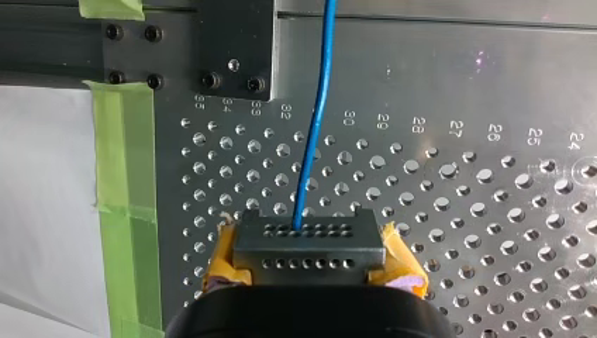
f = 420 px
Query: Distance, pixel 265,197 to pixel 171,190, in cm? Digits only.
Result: 7.2
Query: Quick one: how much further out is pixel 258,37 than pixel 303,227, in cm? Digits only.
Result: 13.1
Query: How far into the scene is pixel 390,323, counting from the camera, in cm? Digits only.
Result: 7.7
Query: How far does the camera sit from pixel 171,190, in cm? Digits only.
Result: 30.3
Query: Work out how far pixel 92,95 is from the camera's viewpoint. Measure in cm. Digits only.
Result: 30.0
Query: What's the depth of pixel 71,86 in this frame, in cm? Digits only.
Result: 30.5
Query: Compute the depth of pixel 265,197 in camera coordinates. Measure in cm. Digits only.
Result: 28.3
